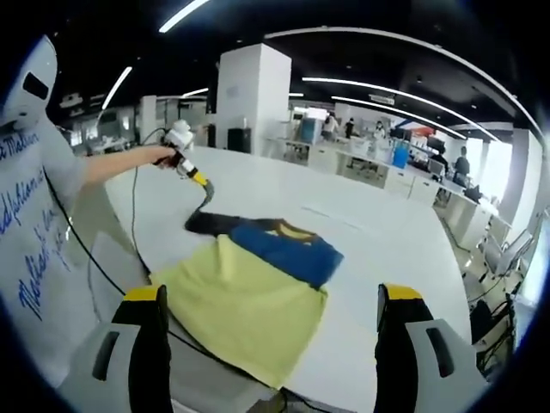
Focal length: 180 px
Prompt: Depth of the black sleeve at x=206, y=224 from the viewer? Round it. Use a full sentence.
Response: The black sleeve at x=206, y=224 is at a depth of 0.6 m.

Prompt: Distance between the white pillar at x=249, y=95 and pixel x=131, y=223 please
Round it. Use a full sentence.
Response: From the white pillar at x=249, y=95 to pixel x=131, y=223 it is 2.9 m.

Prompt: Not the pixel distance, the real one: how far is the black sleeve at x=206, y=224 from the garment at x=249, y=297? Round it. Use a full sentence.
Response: The Euclidean distance from the black sleeve at x=206, y=224 to the garment at x=249, y=297 measures 0.3 m.

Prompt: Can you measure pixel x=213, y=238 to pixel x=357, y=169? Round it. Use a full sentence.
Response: In the real scene, pixel x=213, y=238 and pixel x=357, y=169 are separated by 4.7 m, point to point.

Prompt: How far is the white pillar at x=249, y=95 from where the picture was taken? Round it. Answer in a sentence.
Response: The distance between the camera and the white pillar at x=249, y=95 comes out to 2.7 m.

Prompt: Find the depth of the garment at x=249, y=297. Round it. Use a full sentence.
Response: Measured from the camera, the garment at x=249, y=297 is 0.3 m away.

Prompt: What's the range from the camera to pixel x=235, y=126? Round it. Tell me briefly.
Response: Pixel x=235, y=126 appears at a camera distance of 3.1 m.

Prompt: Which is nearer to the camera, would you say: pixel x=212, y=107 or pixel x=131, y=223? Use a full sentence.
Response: In this photo, of pixel x=212, y=107 and pixel x=131, y=223, the one closer to the camera is pixel x=131, y=223.

